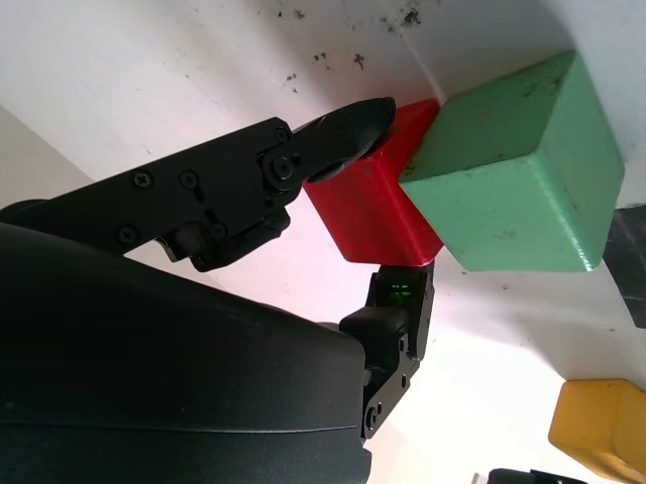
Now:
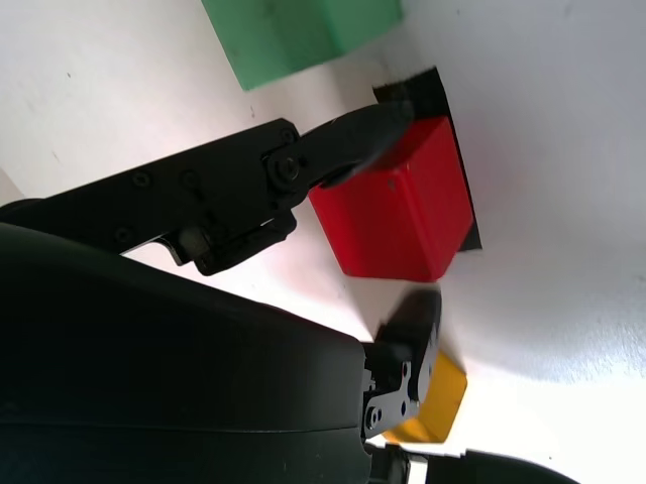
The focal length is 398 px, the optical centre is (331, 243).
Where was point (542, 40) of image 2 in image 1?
out of view
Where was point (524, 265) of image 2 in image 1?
out of view
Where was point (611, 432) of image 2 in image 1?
out of view
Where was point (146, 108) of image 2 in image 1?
[305, 213]
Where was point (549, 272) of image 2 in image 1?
out of view
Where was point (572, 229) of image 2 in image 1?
out of view
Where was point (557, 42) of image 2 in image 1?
out of view
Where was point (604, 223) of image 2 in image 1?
out of view
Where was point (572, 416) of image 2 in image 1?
out of view
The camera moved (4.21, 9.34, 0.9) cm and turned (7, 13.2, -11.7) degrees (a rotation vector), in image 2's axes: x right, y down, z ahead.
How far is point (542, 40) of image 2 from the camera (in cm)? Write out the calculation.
Match in image 1: out of view, so can't triangulate
Depth ≈ 12.8 cm
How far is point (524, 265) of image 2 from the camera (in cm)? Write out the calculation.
Match in image 1: out of view, so can't triangulate
Depth ≈ 18.0 cm
